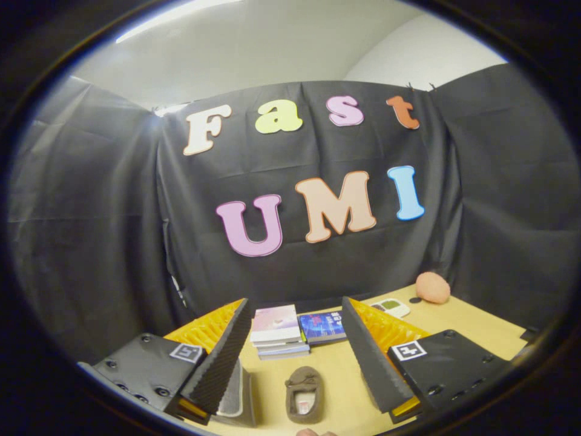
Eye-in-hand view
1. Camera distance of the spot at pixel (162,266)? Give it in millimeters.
819 mm
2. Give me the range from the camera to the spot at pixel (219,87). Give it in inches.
41.3 in
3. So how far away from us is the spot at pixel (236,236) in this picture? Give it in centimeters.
92.9 cm
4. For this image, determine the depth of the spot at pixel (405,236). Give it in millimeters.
905 mm
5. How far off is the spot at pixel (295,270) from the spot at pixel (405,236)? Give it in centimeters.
60.1 cm
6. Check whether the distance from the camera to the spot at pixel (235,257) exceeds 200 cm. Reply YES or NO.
NO
